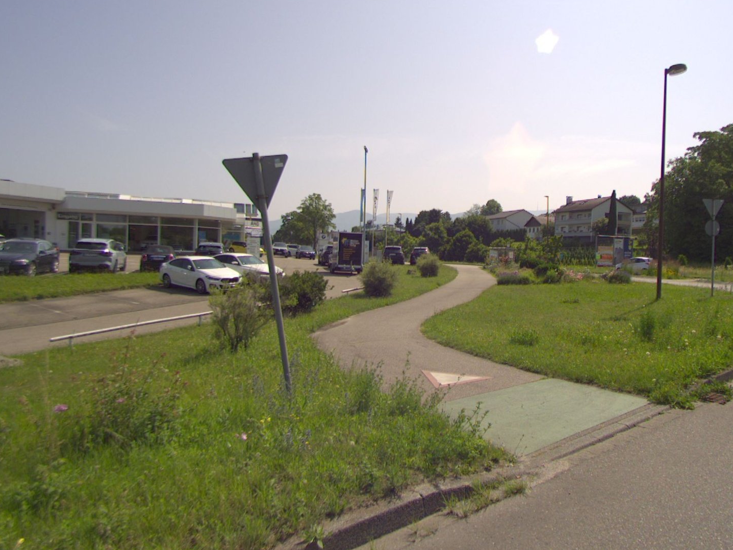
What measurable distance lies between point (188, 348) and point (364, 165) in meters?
32.1

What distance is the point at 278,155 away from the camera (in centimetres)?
478

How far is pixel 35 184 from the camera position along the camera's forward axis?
42936 mm

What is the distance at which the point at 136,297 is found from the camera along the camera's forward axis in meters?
20.6

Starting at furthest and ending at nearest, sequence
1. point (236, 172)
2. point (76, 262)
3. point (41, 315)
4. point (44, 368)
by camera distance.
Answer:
point (76, 262) > point (41, 315) > point (44, 368) > point (236, 172)

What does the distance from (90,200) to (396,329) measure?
4157 cm

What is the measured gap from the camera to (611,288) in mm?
21223

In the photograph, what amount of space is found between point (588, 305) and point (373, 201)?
42645mm

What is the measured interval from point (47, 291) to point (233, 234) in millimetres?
36639

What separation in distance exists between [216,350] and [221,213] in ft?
139

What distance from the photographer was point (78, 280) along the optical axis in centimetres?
2215

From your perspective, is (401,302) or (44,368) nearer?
(44,368)

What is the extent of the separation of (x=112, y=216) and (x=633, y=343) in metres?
56.3

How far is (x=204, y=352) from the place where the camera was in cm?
991

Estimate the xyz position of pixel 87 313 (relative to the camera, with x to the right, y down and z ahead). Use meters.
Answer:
(-8.99, 1.18, 17.27)

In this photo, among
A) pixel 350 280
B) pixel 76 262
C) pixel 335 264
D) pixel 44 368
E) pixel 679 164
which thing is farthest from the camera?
pixel 679 164

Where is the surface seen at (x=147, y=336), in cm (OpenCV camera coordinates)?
(-528, 143, 1283)

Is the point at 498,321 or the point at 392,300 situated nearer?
the point at 498,321

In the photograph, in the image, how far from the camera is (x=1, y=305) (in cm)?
1875

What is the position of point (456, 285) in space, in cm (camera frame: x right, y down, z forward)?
(430, 51, 2380)

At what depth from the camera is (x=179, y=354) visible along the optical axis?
382 inches

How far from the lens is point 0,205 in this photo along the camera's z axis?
42.3m
